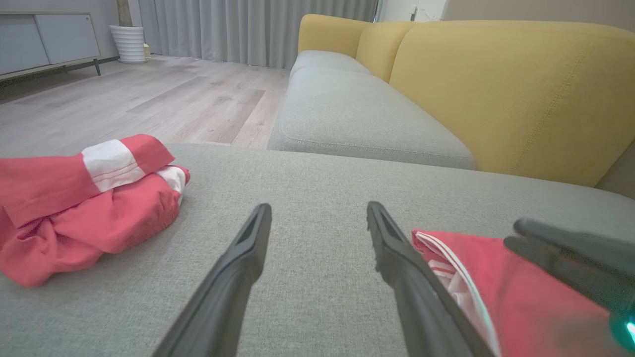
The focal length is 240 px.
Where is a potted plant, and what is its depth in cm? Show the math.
Pixel: (126, 33)
Edge pixels: (113, 36), (142, 28)
Size in pixels = √((142 − 113)² + (36 − 28)²) = 30 px
Physical size ≈ 31.3 cm
Distance from the camera = focal length × physical size ÷ size in pixels = 240 × 31.3 ÷ 30 = 250.4 cm
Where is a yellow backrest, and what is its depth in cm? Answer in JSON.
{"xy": [523, 83], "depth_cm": 57.3}
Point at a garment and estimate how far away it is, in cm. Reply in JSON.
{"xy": [91, 201], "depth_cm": 21.5}
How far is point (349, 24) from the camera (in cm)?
243.8
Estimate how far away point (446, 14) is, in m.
1.509
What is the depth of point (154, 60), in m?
2.923
